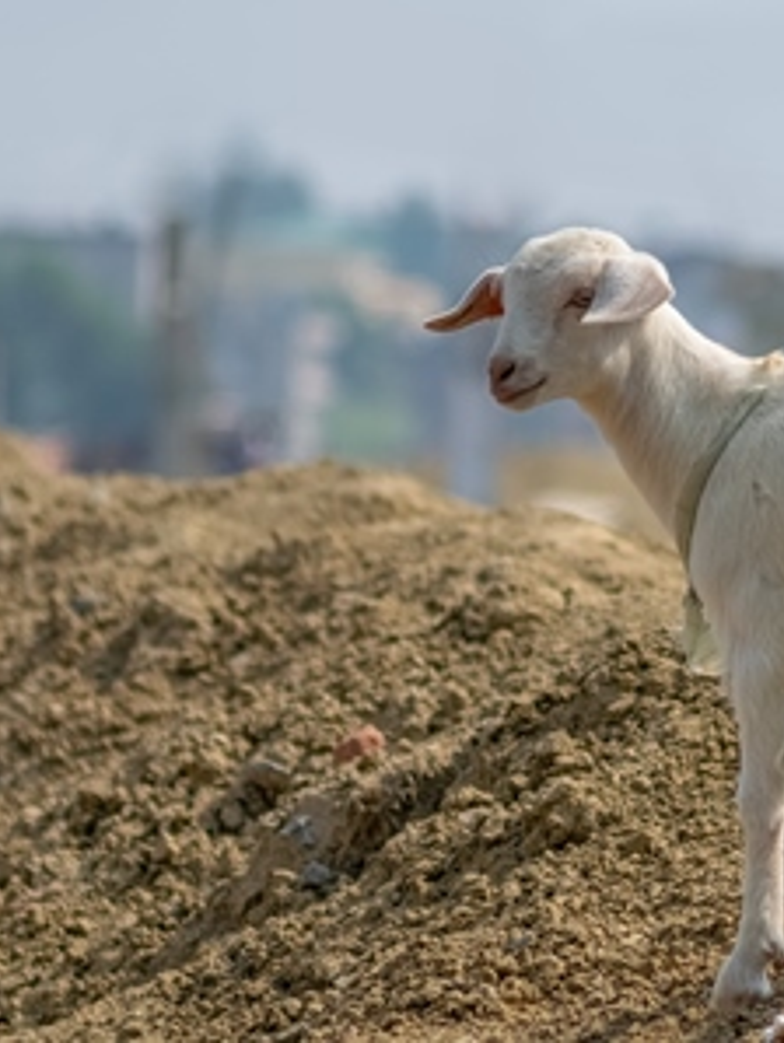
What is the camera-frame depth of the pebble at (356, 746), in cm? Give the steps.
Edges: (333, 750), (386, 739)
Physical size across the view ≈ 16.2 cm
Size in pixels = √((386 - 333)² + (750 - 739)²) = 54 px
Focal length ≈ 3710 px
Depth = focal length × physical size / size in pixels = 3710 × 16.2 / 54 = 1113.0 cm
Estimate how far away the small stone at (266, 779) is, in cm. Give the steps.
Edges: (244, 767), (290, 786)
Physical size across the view ≈ 15.2 cm
Size in pixels = √((290 - 244)² + (786 - 767)²) = 50 px
Depth = focal length × physical size / size in pixels = 3710 × 15.2 / 50 = 1127.8 cm
